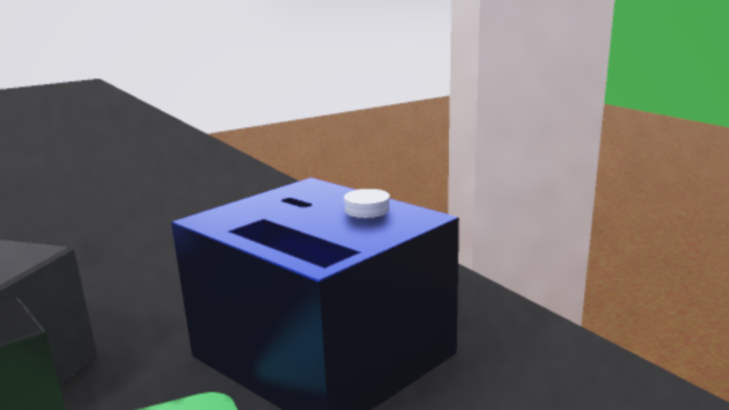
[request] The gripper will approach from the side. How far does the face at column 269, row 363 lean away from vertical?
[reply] Approx. 0 deg
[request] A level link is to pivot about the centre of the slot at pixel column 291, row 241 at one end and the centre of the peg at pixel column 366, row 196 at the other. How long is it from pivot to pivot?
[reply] Approx. 44 mm
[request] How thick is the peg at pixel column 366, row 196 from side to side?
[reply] Approx. 19 mm
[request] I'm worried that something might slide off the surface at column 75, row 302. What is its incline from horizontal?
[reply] Approx. 90 deg
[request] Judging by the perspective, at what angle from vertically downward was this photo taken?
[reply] Approx. 71 deg
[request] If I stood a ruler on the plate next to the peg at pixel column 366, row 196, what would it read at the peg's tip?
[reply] Approx. 6 mm
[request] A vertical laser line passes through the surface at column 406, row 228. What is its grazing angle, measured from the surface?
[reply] Approx. 90 deg
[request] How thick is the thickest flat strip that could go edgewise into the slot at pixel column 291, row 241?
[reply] Approx. 19 mm
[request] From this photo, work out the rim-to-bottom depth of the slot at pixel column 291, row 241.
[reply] Approx. 10 mm
